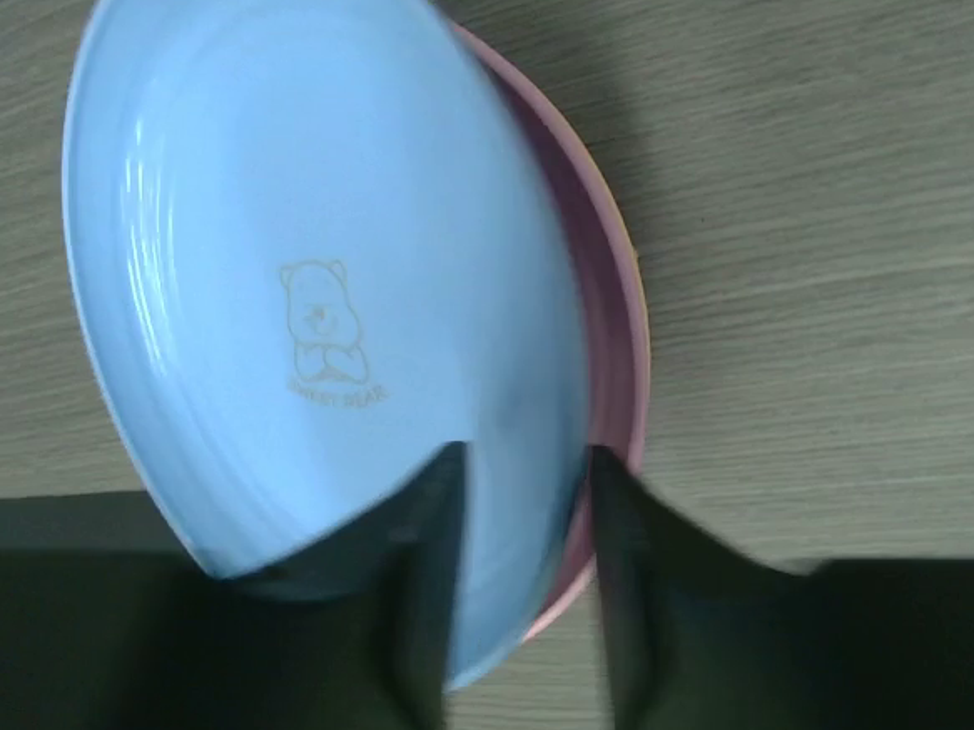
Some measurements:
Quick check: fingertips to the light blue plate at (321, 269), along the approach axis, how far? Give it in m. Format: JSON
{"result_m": 0.068}
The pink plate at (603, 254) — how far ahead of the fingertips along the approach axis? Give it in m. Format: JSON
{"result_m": 0.038}
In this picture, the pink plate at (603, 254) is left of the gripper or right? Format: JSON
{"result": "right"}
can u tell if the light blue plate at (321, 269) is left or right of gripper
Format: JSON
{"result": "left"}
